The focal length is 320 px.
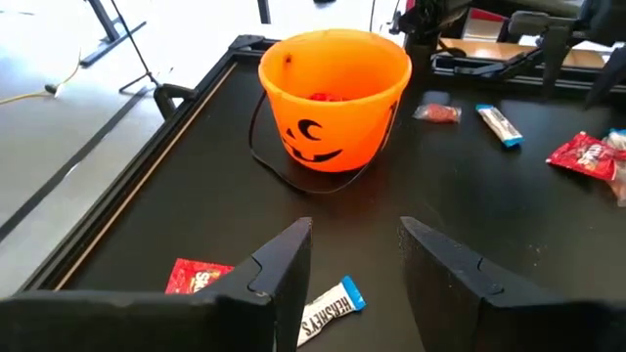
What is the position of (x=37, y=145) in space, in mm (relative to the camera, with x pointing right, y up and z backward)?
(-1596, 195, -1796)

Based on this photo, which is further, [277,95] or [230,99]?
[230,99]

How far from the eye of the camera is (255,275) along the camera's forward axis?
6.7 centimetres

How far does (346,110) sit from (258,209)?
172mm

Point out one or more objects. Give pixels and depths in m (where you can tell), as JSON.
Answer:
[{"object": "red packet", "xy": [201, 277], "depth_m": 0.335}, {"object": "slim white-and-blue bar", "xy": [332, 312], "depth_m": 0.306}, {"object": "orange cup", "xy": [335, 98]}]

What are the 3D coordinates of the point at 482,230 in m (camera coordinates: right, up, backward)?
(0.196, -0.060, -0.371)

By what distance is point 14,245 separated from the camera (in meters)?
1.370

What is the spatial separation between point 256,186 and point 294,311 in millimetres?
357

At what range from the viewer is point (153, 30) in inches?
105.62

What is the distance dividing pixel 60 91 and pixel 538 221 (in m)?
2.760

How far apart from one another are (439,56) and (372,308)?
48.0 cm

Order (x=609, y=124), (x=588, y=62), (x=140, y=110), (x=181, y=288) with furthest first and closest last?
(x=140, y=110) > (x=588, y=62) > (x=609, y=124) > (x=181, y=288)

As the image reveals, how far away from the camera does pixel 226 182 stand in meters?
0.436

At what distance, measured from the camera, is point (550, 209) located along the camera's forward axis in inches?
15.13

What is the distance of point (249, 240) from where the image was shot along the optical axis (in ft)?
1.234

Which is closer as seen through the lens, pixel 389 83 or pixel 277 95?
pixel 277 95

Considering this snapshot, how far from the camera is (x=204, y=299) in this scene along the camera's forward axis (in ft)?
0.126

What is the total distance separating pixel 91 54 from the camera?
7.999 feet
